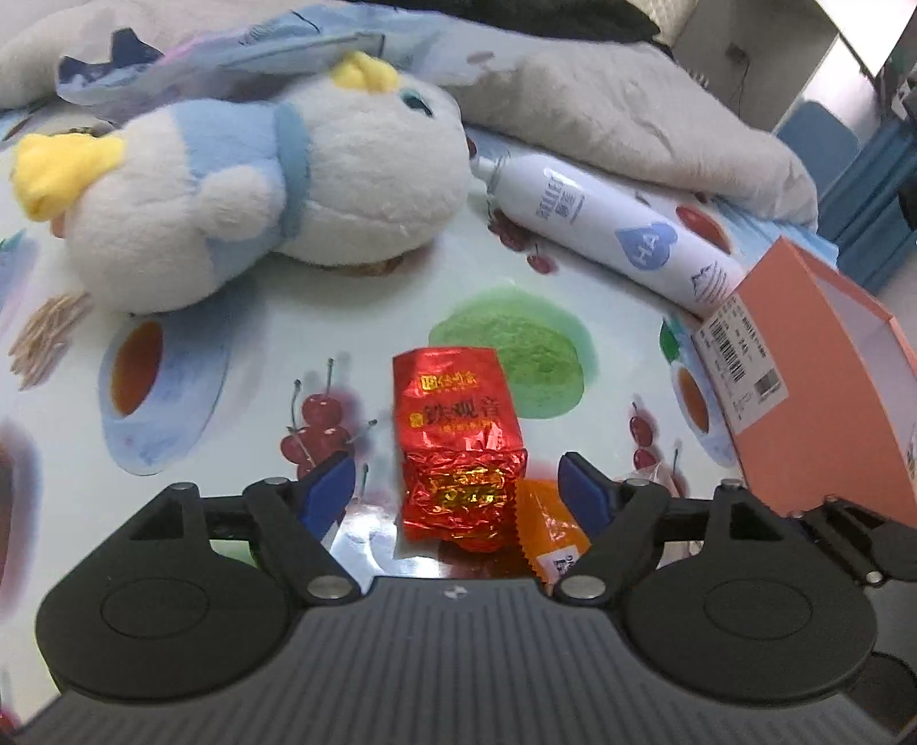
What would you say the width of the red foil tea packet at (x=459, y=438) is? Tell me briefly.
Approximately 5.1cm.

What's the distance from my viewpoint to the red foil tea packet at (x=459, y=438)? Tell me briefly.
Roughly 17.9cm from the viewpoint.

